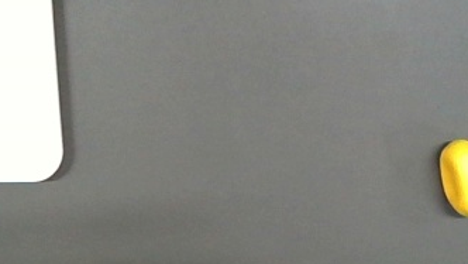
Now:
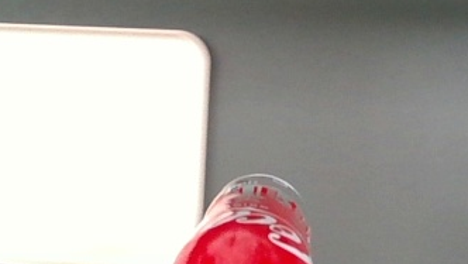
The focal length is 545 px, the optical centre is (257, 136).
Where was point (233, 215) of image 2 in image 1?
moved
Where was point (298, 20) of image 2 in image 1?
out of view
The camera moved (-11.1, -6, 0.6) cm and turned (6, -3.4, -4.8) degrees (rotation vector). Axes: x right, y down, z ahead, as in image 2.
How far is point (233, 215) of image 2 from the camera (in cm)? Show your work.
In image 1: it moved, so can't triangulate
Depth by eye ≈ 17.6 cm
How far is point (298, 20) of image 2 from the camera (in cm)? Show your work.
In image 1: out of view, so can't triangulate
Depth by eye ≈ 55.9 cm
